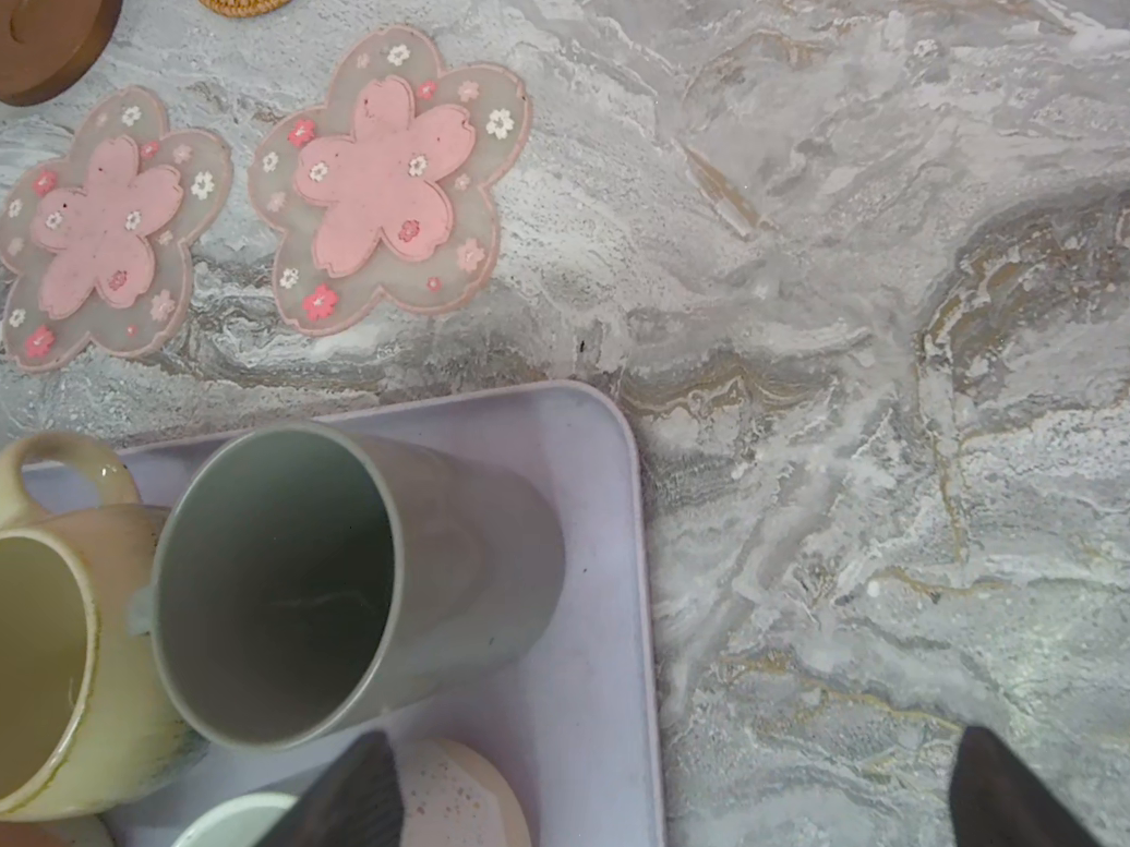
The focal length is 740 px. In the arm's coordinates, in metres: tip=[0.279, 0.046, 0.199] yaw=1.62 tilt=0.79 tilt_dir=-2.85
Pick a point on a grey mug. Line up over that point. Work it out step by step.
Grey mug: at (478, 552)
Going straight down, the gripper lands at: (785, 652)
Offset right in the image ≈ -0.085 m
Offset up in the image ≈ 0.031 m
Image right, in the arm's axes = (cos(yaw), sin(yaw)) = (cos(1.62), sin(1.62)) = (-0.049, 0.999)
Image up, in the arm's axes = (-sin(yaw), cos(yaw)) = (-0.999, -0.049)
Move = offset right × image right + offset up × image up = -0.085 × (-0.049, 0.999) + 0.031 × (-0.999, -0.049) = (-0.027, -0.086) m
Target = tip + move = (0.279, 0.046) + (-0.027, -0.086) = (0.252, -0.040) m
Distance to move = √((-0.027)² + (-0.086)²) = 0.090 m
Lined up to begin with (within 0.02 m)? 0.090 ≥ 0.02, so no
